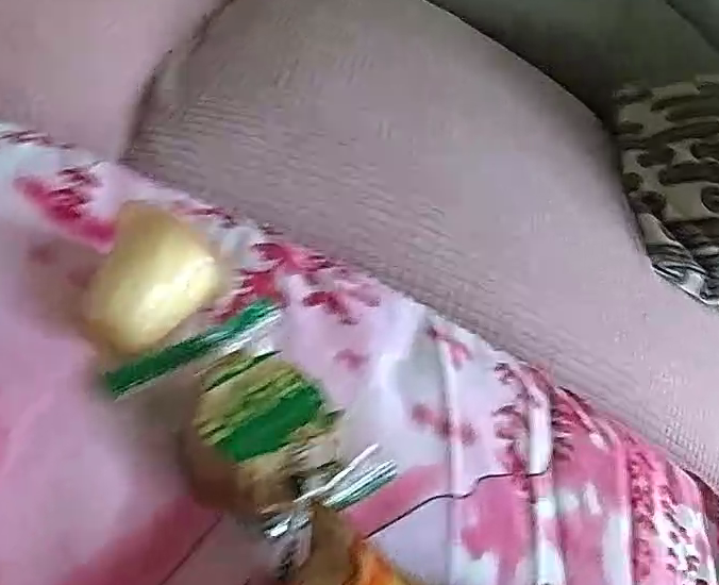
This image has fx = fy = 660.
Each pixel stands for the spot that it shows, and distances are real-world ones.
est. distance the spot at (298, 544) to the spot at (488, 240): 24.3 cm
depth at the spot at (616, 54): 79.3 cm
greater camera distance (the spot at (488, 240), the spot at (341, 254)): The spot at (488, 240)
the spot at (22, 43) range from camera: 33.1 cm
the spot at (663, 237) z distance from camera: 50.2 cm
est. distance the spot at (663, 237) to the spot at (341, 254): 31.7 cm
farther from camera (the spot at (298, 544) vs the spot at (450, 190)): The spot at (450, 190)
